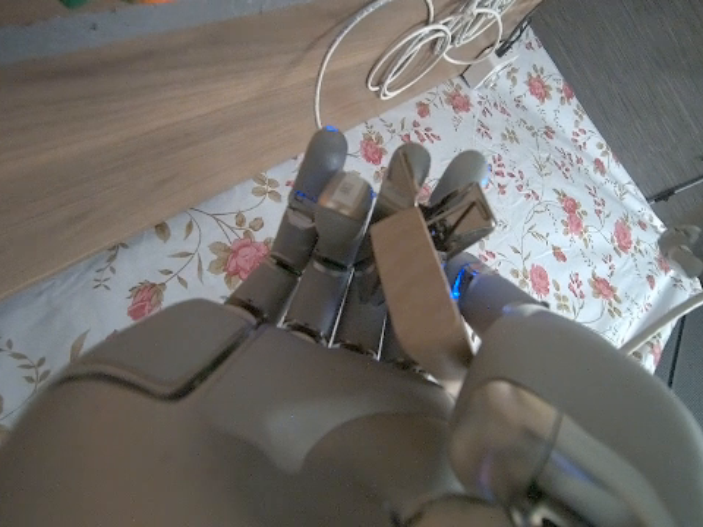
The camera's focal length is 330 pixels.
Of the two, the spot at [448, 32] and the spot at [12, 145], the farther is the spot at [448, 32].
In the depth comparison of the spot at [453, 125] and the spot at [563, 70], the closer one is the spot at [453, 125].
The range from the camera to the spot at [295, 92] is 36.4 cm.
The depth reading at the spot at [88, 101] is 21.6 cm.
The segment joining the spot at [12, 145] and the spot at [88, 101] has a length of 4.8 cm.
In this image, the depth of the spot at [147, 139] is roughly 27.8 cm.
